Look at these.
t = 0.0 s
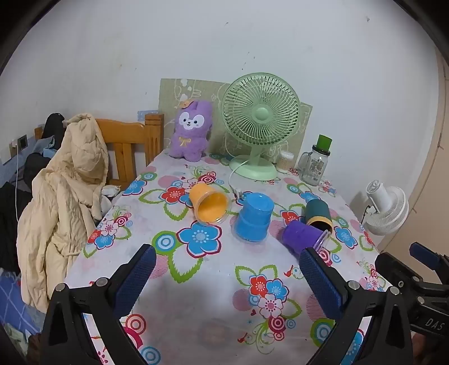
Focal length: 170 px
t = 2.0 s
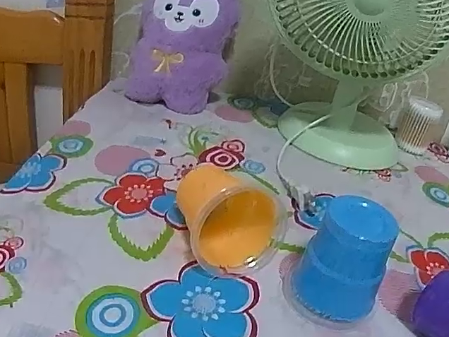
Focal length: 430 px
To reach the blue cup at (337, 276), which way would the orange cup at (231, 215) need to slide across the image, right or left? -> right
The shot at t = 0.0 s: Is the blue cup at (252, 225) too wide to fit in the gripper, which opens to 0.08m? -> no
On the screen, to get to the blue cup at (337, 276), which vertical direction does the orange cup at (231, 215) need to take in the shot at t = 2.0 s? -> down
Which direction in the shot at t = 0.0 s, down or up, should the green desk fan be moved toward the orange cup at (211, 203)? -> down
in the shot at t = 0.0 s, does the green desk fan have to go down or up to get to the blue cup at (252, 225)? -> down
